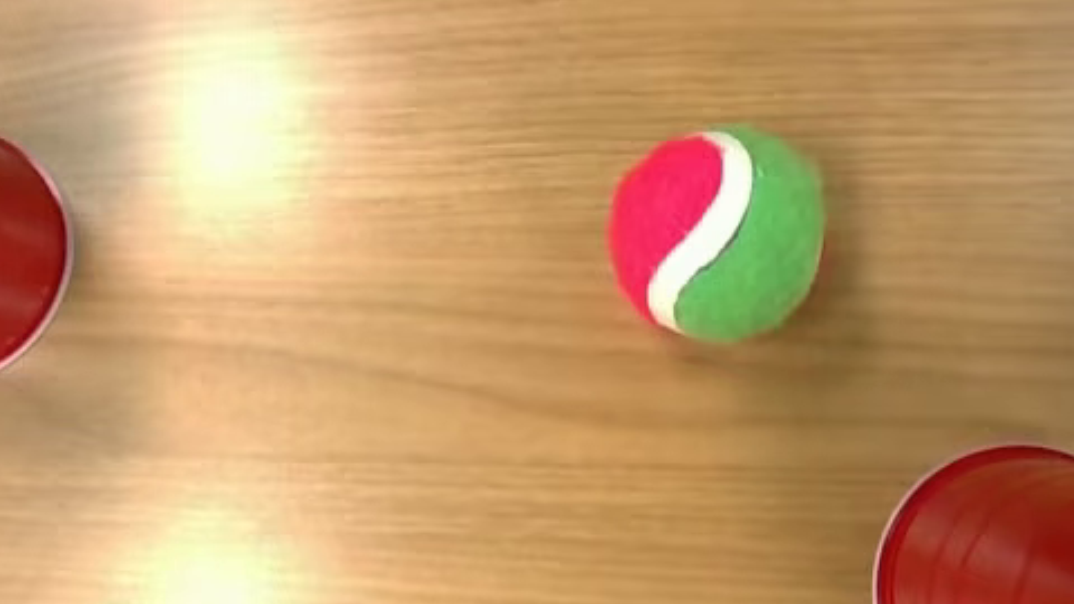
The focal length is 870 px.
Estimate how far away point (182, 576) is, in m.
0.298
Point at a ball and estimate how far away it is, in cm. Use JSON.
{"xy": [717, 220], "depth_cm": 23.7}
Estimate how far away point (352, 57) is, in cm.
31.7
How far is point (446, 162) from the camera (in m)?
0.309
